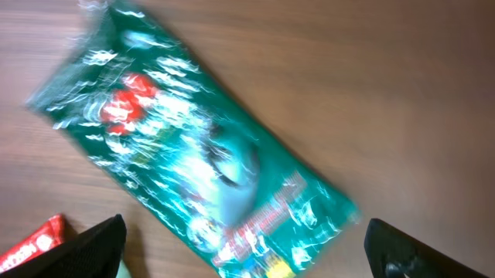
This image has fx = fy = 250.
Quick check: fingertips to the green pouch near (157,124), along the approach axis, how far? [inches] No need to be exact. Format: JSON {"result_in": 5}
Horizontal alignment with the green pouch requires moving which way, left or right? Format: JSON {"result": "left"}
